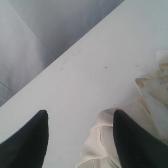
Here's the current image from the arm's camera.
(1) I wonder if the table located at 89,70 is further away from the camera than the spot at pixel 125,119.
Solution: Yes.
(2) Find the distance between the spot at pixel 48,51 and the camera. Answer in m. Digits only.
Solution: 0.521
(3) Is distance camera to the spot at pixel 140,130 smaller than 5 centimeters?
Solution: No.
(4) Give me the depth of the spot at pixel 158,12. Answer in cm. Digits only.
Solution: 50.7
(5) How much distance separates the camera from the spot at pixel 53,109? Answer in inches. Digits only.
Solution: 16.7
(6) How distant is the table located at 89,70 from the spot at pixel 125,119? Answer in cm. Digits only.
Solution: 35.9
